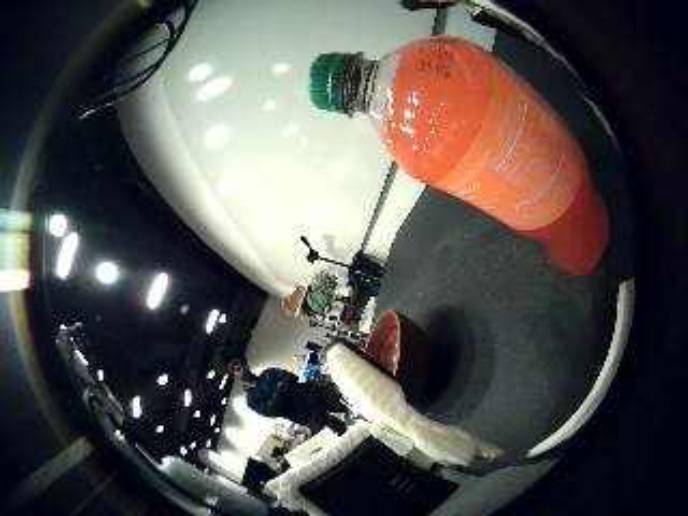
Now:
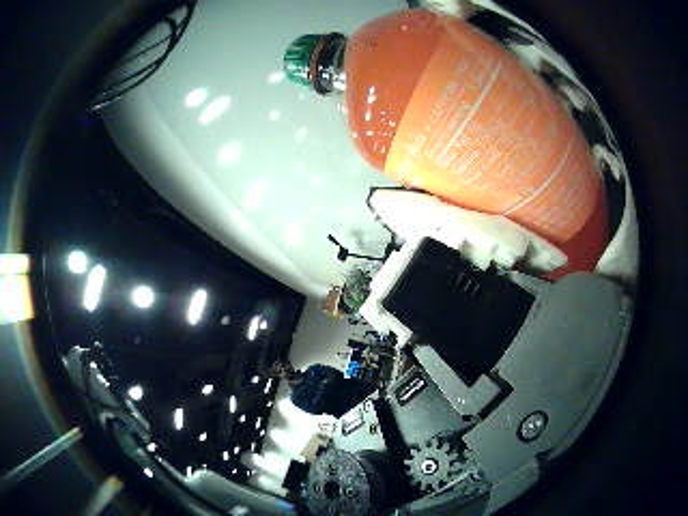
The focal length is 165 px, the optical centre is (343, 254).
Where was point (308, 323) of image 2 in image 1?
[268, 322]
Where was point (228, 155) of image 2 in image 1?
[217, 138]
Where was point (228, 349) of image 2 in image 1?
[185, 339]
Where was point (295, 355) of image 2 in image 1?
[252, 354]
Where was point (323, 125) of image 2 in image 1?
[316, 128]
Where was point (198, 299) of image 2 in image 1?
[160, 283]
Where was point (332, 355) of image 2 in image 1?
[289, 357]
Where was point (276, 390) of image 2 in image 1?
[231, 387]
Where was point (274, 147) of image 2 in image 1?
[263, 139]
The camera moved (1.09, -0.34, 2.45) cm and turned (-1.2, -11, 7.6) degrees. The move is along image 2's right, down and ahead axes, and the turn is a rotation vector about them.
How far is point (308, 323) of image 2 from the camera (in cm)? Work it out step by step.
Match in image 1: (268, 322)
Lens distortion: too large to triangulate
Estimated depth: about 617.9 cm
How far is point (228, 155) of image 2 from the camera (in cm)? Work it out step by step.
Match in image 1: (217, 138)
Lens distortion: too large to triangulate
Estimated depth: about 72.4 cm
